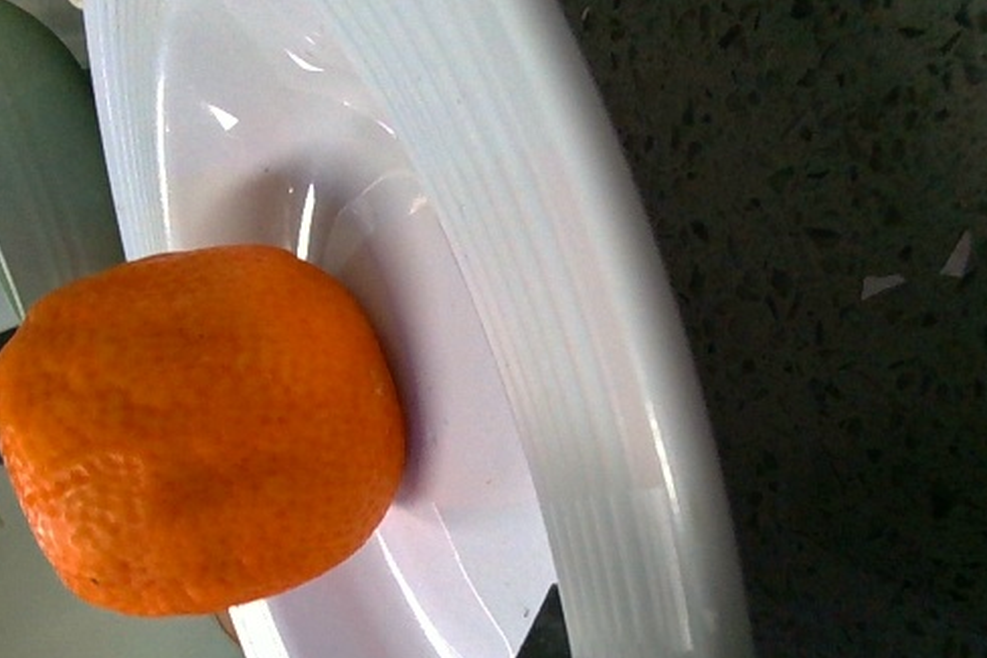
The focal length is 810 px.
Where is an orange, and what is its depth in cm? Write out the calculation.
Position in the image: (195, 405)
Endpoints: (15, 490), (387, 365)
Size in pixels = √((387 − 15)² + (490 − 365)²) = 392 px
Real size ≈ 6.3 cm
Depth = focal length × real size / size in pixels = 810 × 6.3 / 392 = 13.0 cm
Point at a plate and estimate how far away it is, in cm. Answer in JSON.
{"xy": [508, 235], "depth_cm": 6.2}
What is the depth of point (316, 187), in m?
0.146
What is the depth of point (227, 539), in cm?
12.7
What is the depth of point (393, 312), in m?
0.143
